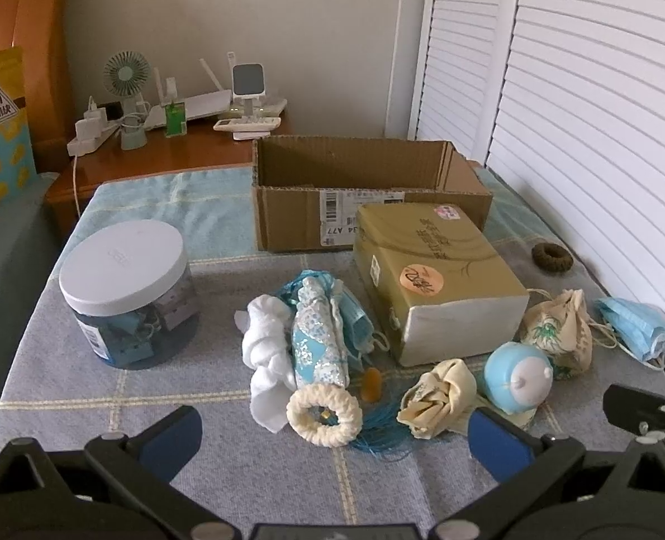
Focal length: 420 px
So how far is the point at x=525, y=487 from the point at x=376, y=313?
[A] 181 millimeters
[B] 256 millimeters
B
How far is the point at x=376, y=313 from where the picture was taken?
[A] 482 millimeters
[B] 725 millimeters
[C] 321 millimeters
C
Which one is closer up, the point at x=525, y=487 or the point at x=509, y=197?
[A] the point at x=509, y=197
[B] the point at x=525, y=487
B
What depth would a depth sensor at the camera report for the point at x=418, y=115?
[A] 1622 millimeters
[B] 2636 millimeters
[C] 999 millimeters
C
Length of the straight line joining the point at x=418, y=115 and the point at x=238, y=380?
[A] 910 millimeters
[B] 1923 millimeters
A
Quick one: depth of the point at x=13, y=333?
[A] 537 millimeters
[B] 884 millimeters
A
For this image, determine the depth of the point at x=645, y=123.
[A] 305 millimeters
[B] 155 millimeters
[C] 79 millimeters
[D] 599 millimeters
A
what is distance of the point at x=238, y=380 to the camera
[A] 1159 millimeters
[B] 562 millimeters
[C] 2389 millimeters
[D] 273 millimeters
D
